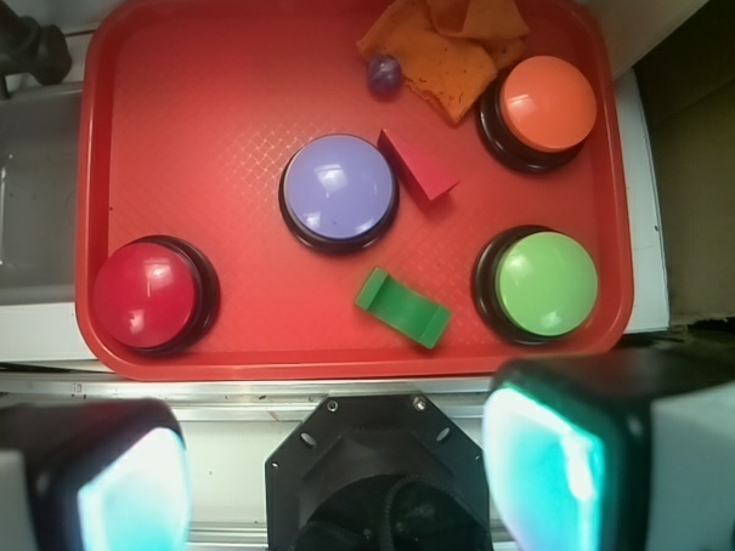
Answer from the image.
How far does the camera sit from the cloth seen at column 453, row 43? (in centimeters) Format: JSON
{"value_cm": 29.6}
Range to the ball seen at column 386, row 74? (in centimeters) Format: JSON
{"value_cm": 28.8}
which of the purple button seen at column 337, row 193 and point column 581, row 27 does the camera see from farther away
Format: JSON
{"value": "point column 581, row 27"}
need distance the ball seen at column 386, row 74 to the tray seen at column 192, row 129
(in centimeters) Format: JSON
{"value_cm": 15.1}
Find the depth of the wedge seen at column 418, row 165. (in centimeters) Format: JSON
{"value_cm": 27.2}
